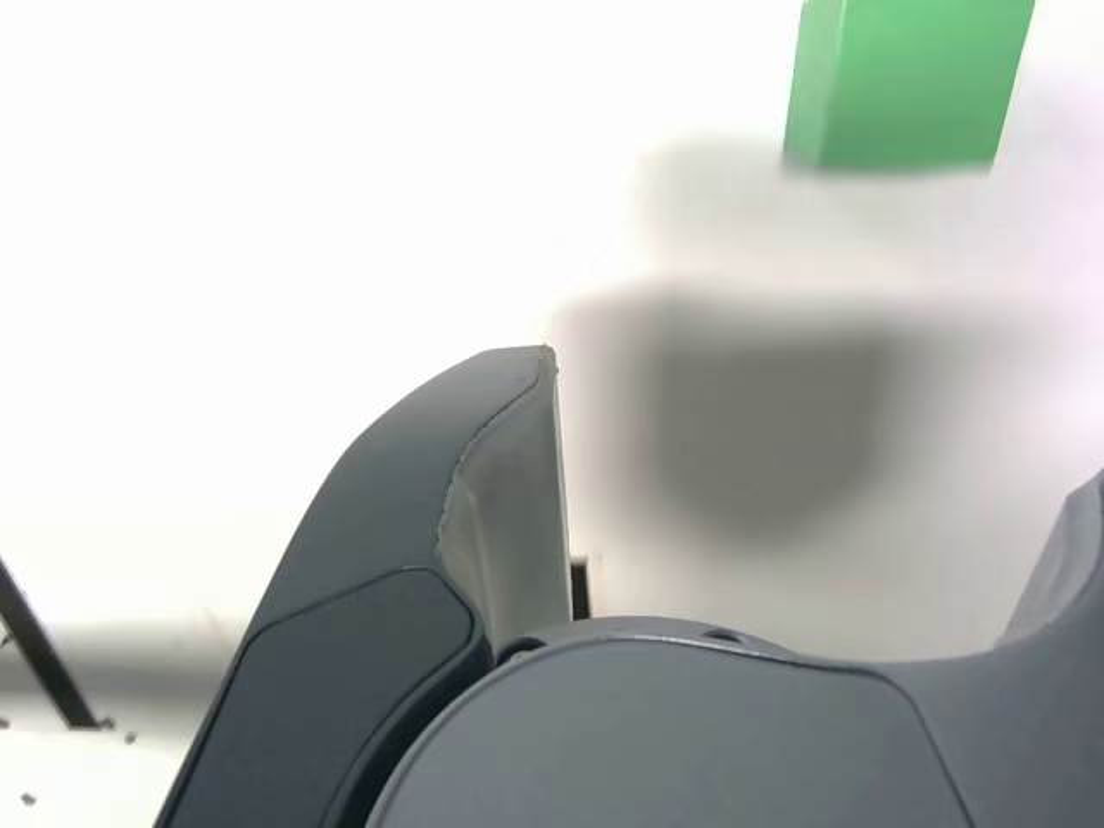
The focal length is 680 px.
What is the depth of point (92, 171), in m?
0.22
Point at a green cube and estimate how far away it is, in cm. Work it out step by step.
Position in the image: (906, 78)
Edges: (790, 86), (1013, 86)
Size in pixels = 1013 − 790 = 223 px
Real size ≈ 5.1 cm
Distance = focal length × real size / size in pixels = 680 × 5.1 / 223 = 15.6 cm
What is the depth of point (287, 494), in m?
0.27
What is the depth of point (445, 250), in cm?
22.0
